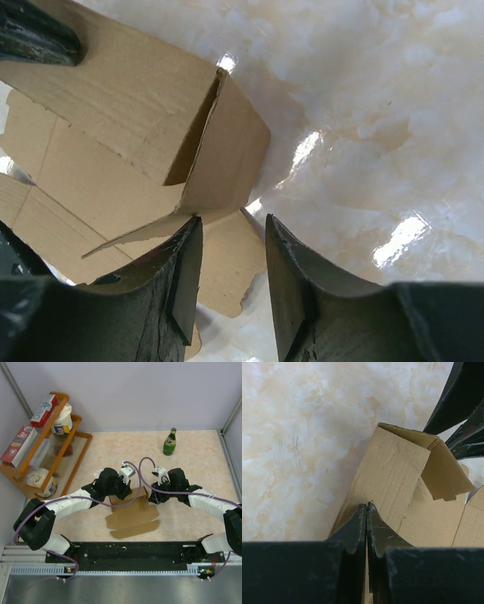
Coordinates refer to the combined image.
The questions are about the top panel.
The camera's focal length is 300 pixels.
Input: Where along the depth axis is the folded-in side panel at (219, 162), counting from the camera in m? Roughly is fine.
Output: Looks like 0.13 m.
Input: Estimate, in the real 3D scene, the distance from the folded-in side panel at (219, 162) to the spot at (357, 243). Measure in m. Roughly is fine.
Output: Roughly 0.10 m in a straight line.
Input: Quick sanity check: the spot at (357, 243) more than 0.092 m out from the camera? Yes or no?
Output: Yes
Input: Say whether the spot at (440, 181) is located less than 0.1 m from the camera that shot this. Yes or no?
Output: No
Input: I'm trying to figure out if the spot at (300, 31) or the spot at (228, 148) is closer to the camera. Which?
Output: It's the spot at (228, 148).
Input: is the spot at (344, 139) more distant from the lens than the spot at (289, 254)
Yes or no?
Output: Yes
